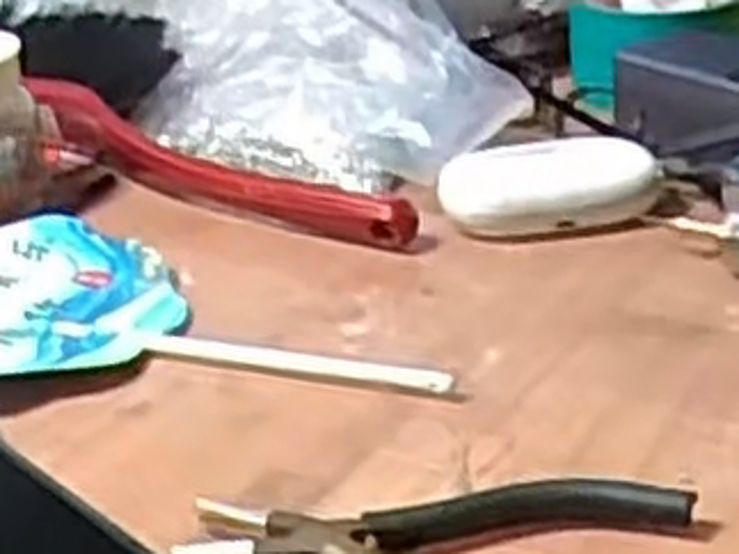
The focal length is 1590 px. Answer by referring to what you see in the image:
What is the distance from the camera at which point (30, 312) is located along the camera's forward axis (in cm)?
64.2

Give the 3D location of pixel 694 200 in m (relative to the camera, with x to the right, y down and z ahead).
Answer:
(0.142, -0.034, 0.705)

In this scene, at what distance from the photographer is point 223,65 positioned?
31.69 inches

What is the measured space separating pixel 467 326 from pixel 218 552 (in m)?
0.174

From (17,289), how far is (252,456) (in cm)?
17.3

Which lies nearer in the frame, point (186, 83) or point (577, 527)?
point (577, 527)

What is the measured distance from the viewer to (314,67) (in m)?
0.774

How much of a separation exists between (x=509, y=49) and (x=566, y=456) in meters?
0.420

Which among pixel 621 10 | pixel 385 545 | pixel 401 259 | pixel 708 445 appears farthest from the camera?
pixel 621 10

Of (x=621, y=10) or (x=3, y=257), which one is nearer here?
(x=3, y=257)

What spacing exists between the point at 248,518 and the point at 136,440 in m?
0.081

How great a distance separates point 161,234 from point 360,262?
0.428 feet

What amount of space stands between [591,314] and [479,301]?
1.99 inches

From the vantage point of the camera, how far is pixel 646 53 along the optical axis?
0.759 metres

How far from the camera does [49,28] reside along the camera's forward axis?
866 millimetres

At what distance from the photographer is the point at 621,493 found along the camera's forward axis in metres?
0.483

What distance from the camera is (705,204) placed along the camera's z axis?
0.692 m

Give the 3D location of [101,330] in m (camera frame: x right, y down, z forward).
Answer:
(-0.105, 0.021, 0.615)

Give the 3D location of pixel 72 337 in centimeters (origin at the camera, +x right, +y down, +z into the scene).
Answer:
(-11.5, 2.4, 61.0)

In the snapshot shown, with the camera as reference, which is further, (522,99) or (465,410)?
(522,99)

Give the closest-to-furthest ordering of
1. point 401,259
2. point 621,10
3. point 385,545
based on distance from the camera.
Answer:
point 385,545 → point 401,259 → point 621,10

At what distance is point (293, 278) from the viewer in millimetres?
693

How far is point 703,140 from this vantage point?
0.704m
